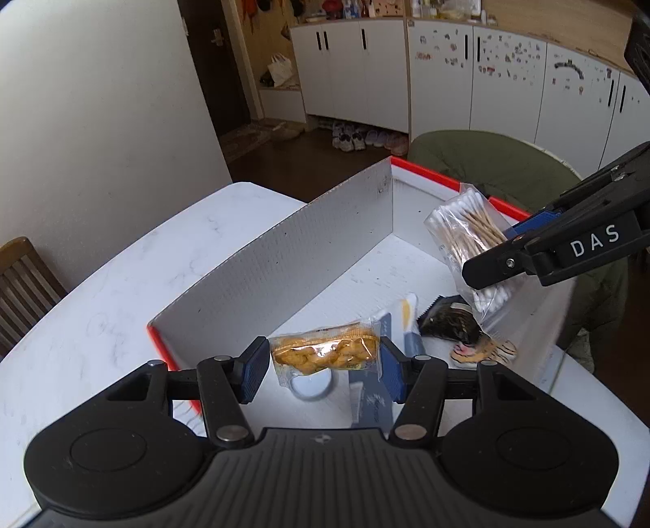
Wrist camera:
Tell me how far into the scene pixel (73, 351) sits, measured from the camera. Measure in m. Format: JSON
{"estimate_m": 0.303}

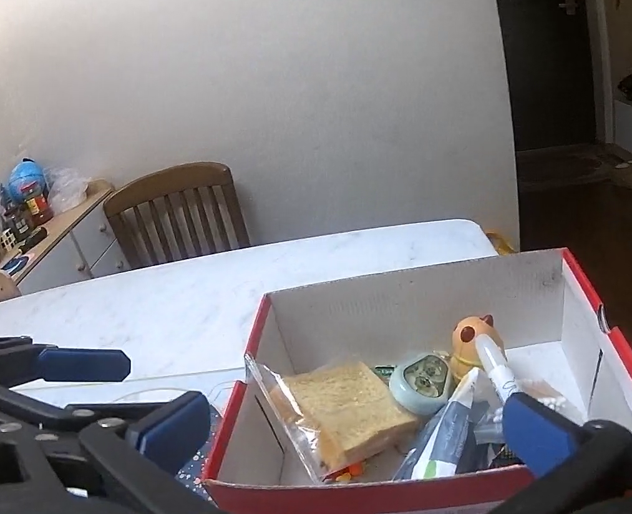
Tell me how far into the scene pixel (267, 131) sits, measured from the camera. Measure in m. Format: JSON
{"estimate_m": 1.318}

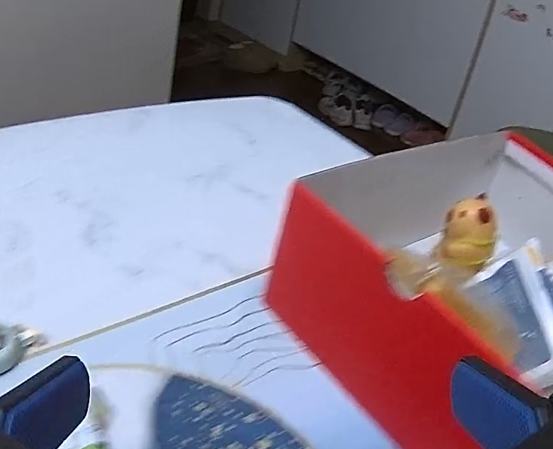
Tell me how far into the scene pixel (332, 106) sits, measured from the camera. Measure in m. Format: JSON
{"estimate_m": 2.429}

